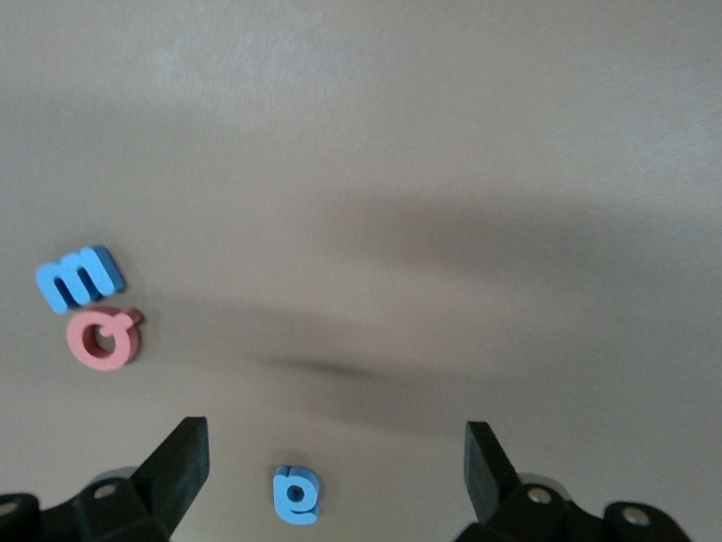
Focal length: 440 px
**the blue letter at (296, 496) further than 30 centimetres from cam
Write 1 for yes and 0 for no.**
0

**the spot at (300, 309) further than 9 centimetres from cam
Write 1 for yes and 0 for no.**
1

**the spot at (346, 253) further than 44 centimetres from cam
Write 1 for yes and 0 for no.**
0

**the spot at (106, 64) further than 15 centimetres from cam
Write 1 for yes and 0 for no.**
1

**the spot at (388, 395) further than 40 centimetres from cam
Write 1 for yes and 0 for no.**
0

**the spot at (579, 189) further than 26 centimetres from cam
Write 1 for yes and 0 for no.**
0

